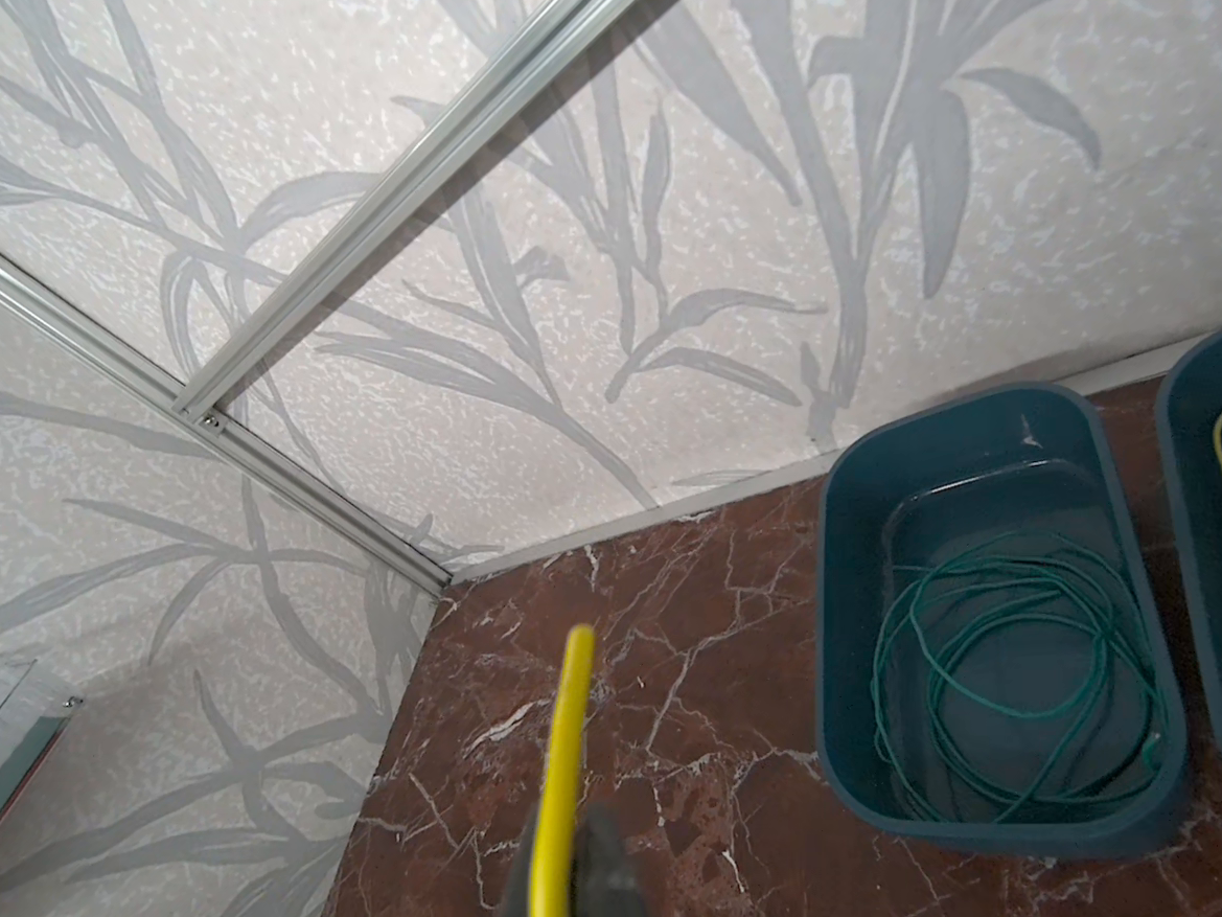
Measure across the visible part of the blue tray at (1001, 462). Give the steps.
True size ≈ 24.8 cm
Opposite edges: (1002, 388), (1002, 852)
Size in pixels = 852 - 388 = 464 px
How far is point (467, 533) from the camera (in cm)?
92.6
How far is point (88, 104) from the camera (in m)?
0.575
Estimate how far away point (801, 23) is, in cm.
39.9
